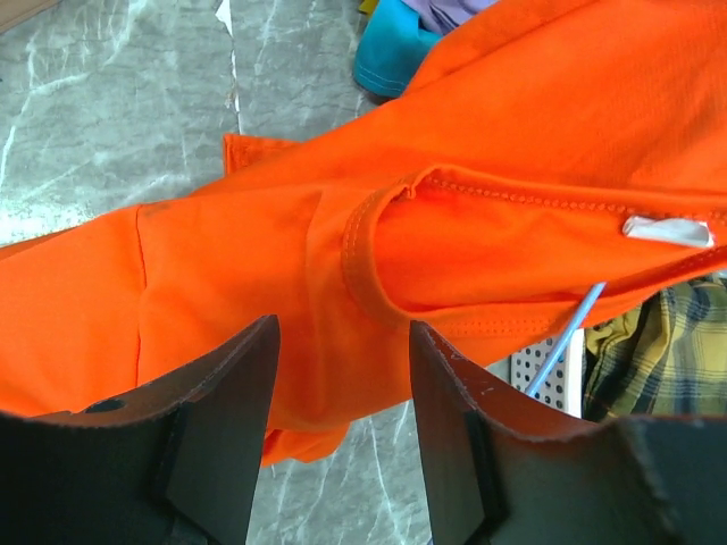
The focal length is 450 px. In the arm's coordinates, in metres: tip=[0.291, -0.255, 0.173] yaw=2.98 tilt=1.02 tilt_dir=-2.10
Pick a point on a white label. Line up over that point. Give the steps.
White label: at (665, 231)
Going straight down, the gripper lands at: (300, 321)
Gap right in the picture ≈ 0.093 m
Gap up in the picture ≈ 0.033 m
Picture right, in the arm's axes = (cos(yaw), sin(yaw)) = (cos(2.98), sin(2.98)) = (-0.987, 0.161)
Picture up, in the arm's axes = (-sin(yaw), cos(yaw)) = (-0.161, -0.987)
Move = gap right × picture right + gap up × picture up = 0.093 × (-0.987, 0.161) + 0.033 × (-0.161, -0.987) = (-0.097, -0.018) m
New position = tip + move = (0.291, -0.255) + (-0.097, -0.018) = (0.194, -0.273) m
Distance to move = √((-0.097)² + (-0.018)²) = 0.099 m
Lined up already (within 0.02 m)? 0.099 ≥ 0.02, so no
